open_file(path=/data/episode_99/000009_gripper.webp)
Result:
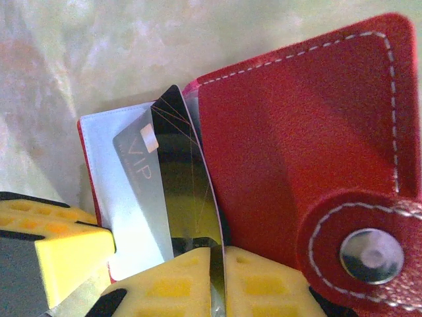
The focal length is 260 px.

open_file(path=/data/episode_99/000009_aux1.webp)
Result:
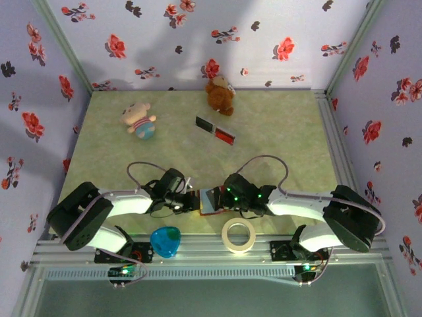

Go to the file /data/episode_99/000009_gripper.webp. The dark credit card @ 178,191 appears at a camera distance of 10 centimeters.
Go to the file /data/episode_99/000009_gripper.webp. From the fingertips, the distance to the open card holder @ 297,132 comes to 5 centimeters.
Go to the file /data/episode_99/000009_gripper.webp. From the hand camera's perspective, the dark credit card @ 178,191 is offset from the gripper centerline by 2 centimeters up.
